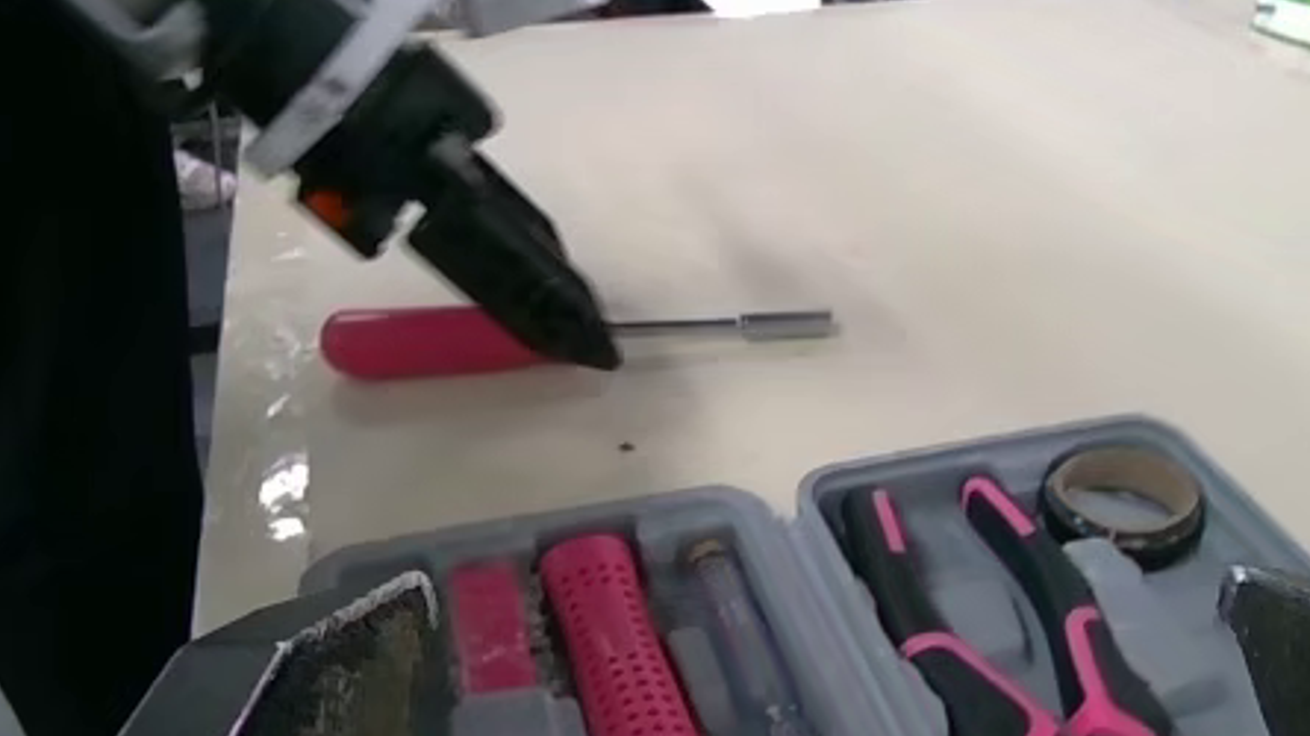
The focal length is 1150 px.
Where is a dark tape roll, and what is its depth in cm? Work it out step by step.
Position in the image: (1140, 472)
Edges: (1048, 473), (1203, 529)
Size in the image = √((1203 - 1048)² + (529 - 473)²) = 165 px
Physical size ≈ 4.3 cm
Distance from the camera = focal length · physical size / size in the image = 1150 · 4.3 / 165 = 30.0 cm
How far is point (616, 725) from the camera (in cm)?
24.6
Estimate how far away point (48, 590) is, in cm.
85.4
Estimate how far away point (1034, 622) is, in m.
0.284
